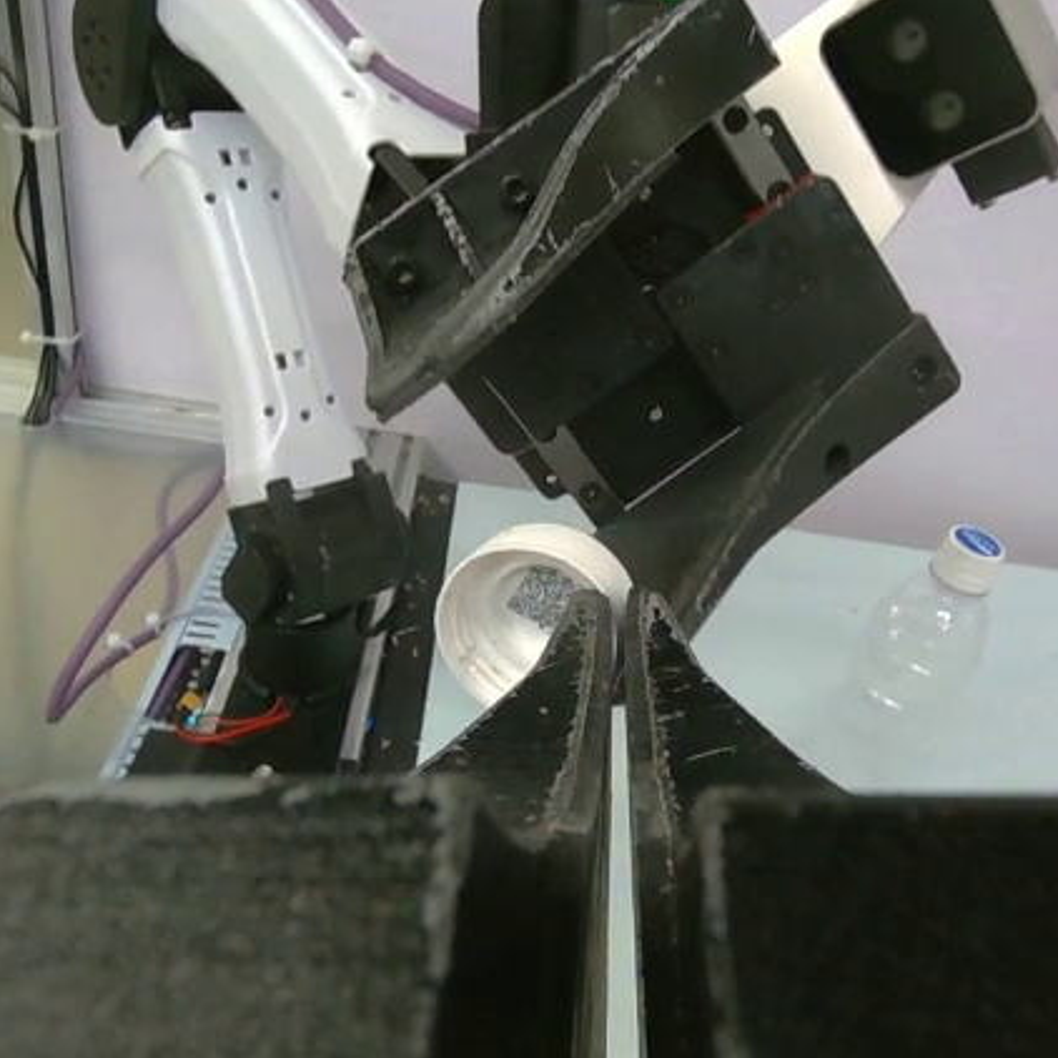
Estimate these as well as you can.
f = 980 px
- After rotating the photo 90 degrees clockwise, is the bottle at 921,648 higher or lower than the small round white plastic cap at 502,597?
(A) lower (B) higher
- (A) lower
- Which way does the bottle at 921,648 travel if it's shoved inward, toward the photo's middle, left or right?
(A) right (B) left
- (B) left
